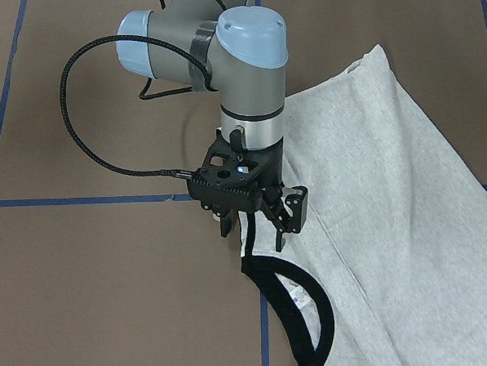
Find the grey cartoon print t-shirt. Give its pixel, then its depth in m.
(423, 301), 0.770 m
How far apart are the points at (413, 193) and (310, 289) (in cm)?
20.8
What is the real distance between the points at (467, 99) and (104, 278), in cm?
61.5
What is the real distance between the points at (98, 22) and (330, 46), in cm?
39.2
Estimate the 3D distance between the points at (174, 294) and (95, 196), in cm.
18.6
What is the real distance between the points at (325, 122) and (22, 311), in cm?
49.8
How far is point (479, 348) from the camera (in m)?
0.750
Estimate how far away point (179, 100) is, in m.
0.891
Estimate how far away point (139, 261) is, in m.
0.786
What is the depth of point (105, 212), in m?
0.814
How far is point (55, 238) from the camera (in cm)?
79.3
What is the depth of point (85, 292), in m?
0.767
